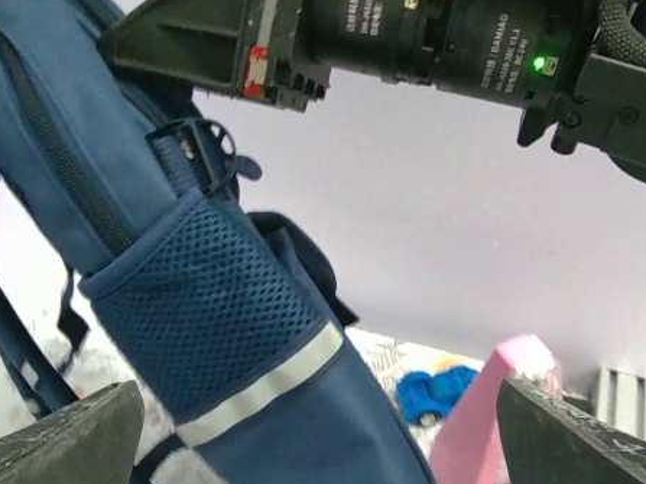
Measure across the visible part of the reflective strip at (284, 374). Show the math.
Real size ≈ 7.7 cm
Opposite edges: (185, 442), (341, 336)
Size in pixels = sqrt((341 - 185)^2 + (442 - 336)^2) = 189 px
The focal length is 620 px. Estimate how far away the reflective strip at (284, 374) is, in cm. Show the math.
Depth = focal length * real size / size in pixels = 620 * 7.7 / 189 = 25.3 cm
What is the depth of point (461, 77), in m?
0.252
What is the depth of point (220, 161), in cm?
26.6
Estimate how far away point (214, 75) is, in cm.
27.5
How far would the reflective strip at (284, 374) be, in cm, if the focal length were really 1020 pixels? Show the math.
Depth = focal length * real size / size in pixels = 1020 * 7.7 / 189 = 41.6 cm
